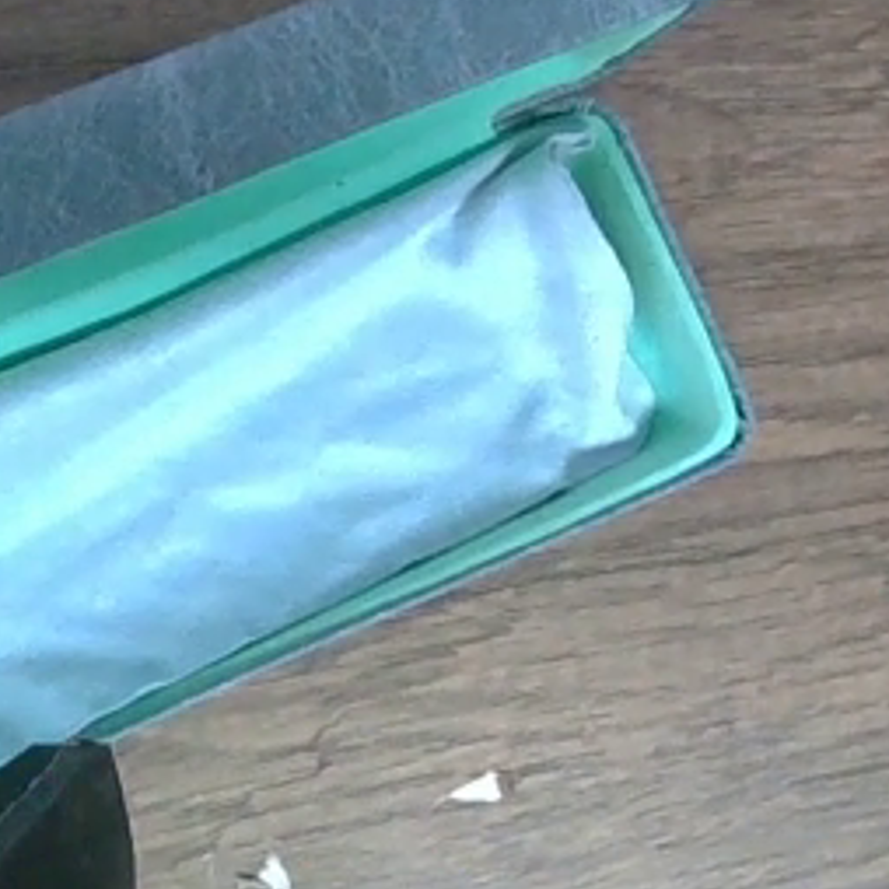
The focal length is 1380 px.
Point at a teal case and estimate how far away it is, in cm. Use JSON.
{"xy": [36, 229], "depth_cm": 15.1}
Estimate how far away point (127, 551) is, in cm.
22.5
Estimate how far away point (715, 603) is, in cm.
24.1
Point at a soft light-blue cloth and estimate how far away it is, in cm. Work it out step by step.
Location: (89, 519)
Edge pixels: (168, 306), (300, 615)
Apparent size = √((300 - 168)² + (615 - 306)²) = 336 px
Real size ≈ 5.4 cm
Depth = focal length × real size / apparent size = 1380 × 5.4 / 336 = 22.2 cm
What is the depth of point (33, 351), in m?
0.211
